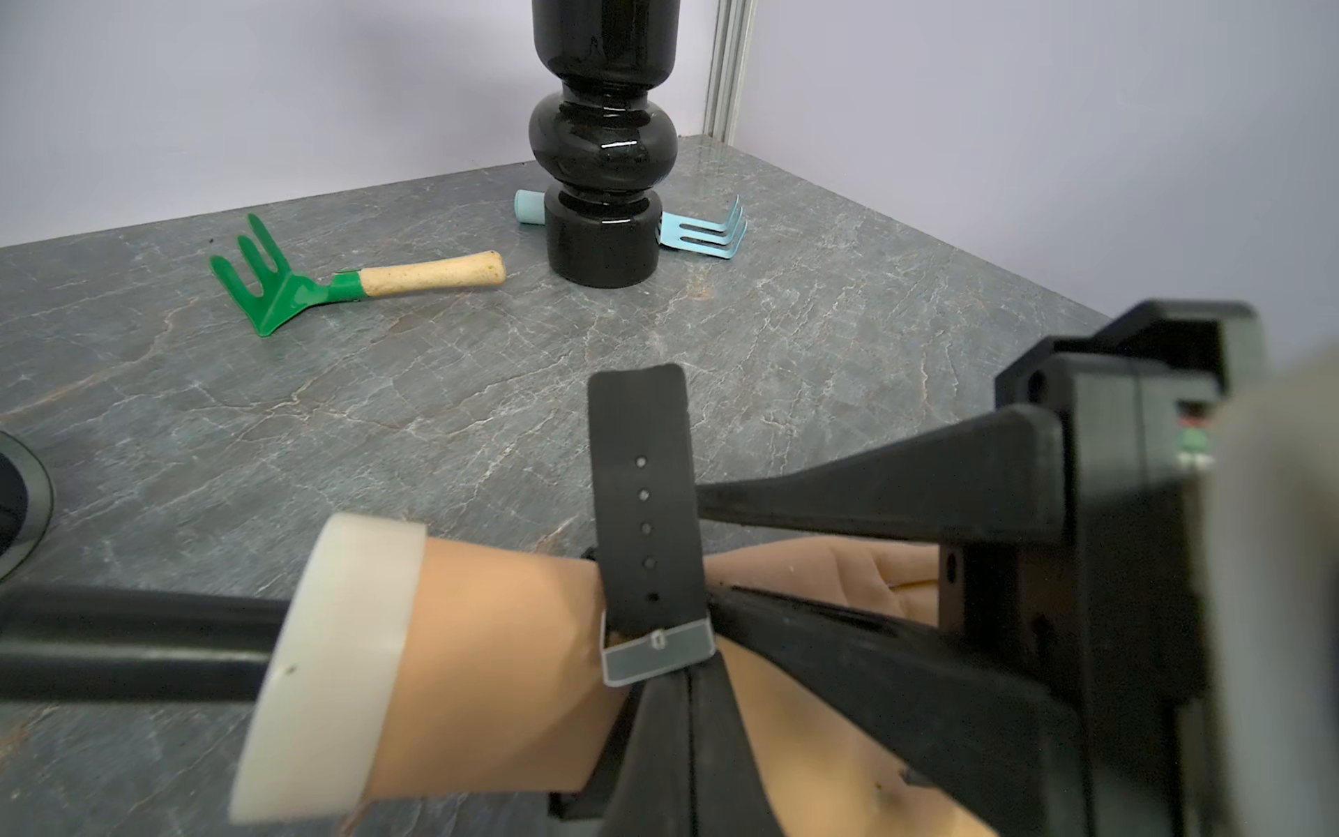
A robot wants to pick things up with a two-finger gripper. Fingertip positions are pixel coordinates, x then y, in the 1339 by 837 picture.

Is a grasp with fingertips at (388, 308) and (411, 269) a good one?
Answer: Yes

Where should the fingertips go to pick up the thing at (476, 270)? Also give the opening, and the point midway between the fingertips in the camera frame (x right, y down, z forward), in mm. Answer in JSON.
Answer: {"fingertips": [[188, 320], [333, 267]], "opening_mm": 84, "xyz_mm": [-261, -73, 301]}

